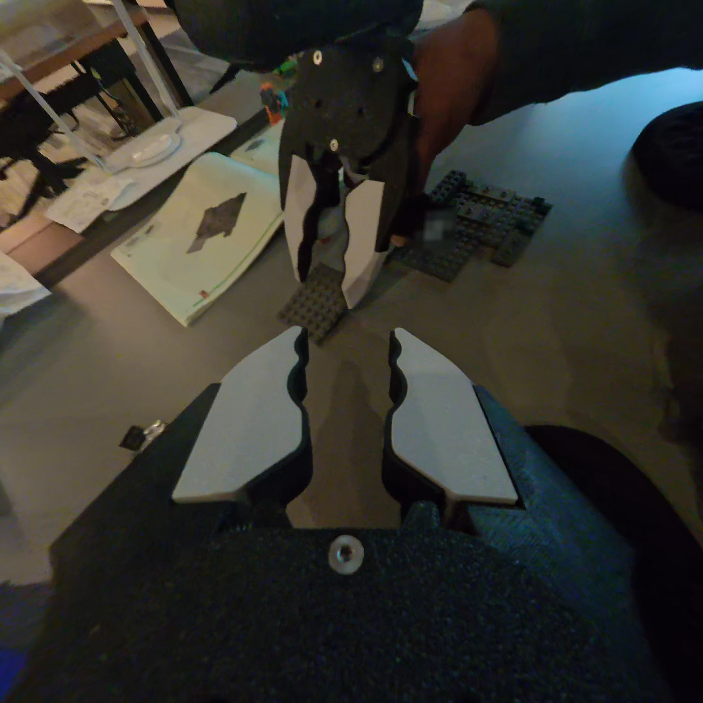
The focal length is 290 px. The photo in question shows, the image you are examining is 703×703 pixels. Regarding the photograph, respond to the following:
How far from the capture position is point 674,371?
178 millimetres

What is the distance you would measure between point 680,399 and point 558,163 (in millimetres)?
230

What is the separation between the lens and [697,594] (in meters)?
0.121

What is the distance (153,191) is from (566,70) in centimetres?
45.1

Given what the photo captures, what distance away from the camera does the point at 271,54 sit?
0.345ft

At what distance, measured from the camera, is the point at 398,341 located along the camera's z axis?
0.115 meters

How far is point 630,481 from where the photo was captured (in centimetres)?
14.5

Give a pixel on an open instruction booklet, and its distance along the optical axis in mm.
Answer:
[205,235], 318 mm

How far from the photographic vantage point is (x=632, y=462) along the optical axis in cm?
15.0

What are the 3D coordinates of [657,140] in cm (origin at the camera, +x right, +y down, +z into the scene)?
(25.7, -17.8, 24.8)

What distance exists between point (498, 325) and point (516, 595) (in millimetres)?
196

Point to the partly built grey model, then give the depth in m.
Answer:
(490, 228), 0.255 m

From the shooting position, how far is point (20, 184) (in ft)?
7.216

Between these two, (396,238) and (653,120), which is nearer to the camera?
(396,238)

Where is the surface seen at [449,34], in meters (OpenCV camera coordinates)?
(0.056, -0.182, 0.169)

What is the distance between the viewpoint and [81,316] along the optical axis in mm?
302

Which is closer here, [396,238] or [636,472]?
[636,472]

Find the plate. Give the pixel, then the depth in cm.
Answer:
[312, 300], 25.0 cm

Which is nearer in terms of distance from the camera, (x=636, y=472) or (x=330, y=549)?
(x=330, y=549)

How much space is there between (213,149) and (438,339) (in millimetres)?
430
